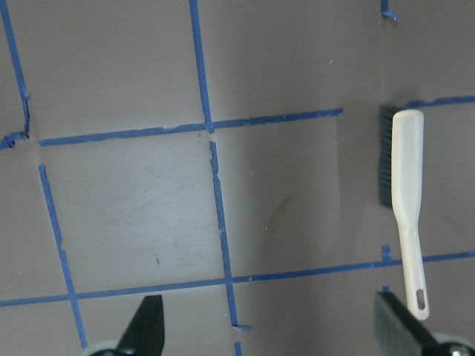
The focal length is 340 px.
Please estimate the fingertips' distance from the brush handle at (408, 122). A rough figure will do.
Approximately 36 cm.
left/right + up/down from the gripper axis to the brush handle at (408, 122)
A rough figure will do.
Right: 20 cm and up: 10 cm.
